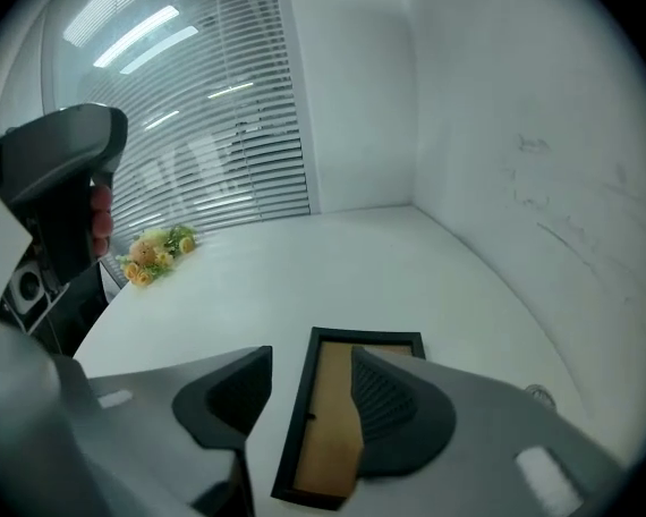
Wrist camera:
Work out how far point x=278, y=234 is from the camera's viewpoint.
Around 41.8 centimeters

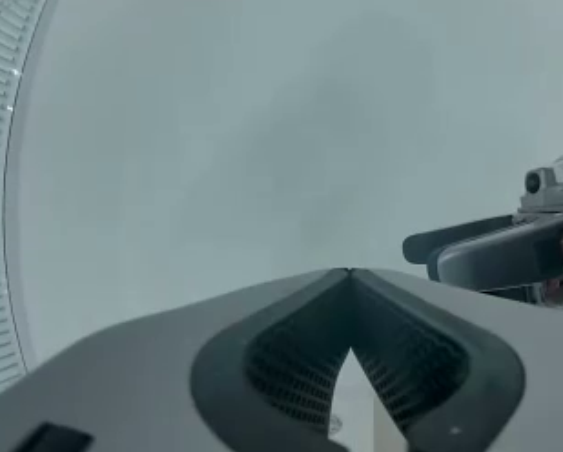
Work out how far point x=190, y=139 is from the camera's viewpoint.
Around 68.7 centimeters

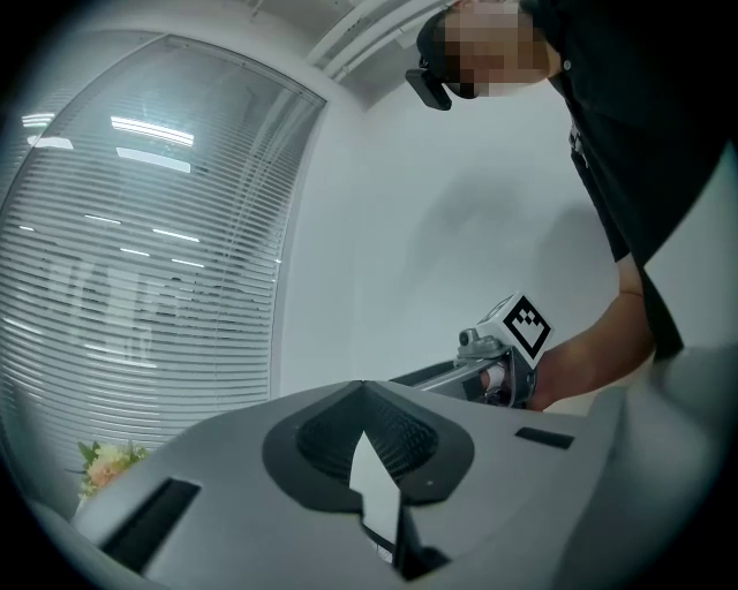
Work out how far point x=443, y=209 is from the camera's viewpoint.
Around 50.7 centimeters

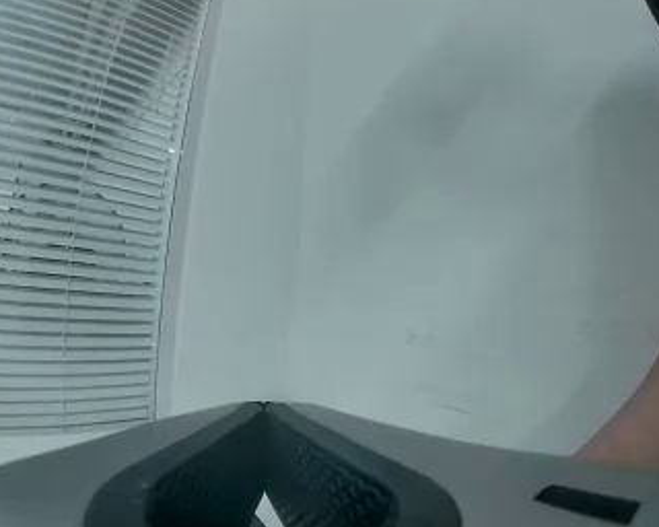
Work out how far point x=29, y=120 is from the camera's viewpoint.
Around 32.4 centimeters

